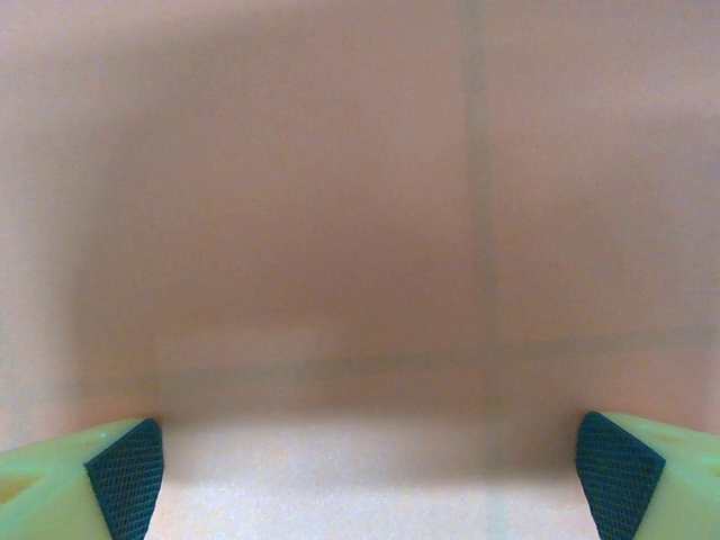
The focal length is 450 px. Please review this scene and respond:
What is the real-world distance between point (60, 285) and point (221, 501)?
56 mm

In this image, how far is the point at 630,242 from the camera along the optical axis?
3.26 inches

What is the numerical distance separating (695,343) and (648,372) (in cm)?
1.0

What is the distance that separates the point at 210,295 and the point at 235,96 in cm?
3.7

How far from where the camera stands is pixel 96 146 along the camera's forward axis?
0.082 m

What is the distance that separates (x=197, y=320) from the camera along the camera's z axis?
8.8cm

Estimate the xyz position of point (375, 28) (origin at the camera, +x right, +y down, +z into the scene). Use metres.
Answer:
(0.003, -0.043, 0.076)

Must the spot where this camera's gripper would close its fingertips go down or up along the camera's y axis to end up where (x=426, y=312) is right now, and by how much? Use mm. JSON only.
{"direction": "up", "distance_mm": 27}

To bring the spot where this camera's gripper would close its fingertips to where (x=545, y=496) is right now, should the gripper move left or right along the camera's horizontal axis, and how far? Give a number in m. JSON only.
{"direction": "right", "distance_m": 0.038}

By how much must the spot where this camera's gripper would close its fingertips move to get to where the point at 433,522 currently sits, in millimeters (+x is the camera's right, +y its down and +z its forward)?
(14, 19, 3)

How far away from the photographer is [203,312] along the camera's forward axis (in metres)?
0.088

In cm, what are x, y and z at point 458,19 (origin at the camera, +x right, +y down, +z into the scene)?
(1.7, -4.4, 7.6)

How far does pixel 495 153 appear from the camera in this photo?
8.0 cm

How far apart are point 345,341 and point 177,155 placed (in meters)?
0.047

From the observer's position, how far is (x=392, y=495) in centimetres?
9.5

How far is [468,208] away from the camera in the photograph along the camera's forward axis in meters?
0.082

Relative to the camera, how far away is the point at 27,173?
0.272 ft

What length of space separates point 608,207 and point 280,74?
6.4 cm

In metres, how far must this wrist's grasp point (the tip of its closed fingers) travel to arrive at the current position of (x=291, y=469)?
0.018

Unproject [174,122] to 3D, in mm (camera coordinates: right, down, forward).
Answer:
(-34, -28, 80)

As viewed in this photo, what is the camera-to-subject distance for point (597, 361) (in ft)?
0.288

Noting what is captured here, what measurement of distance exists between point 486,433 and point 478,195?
4.9cm
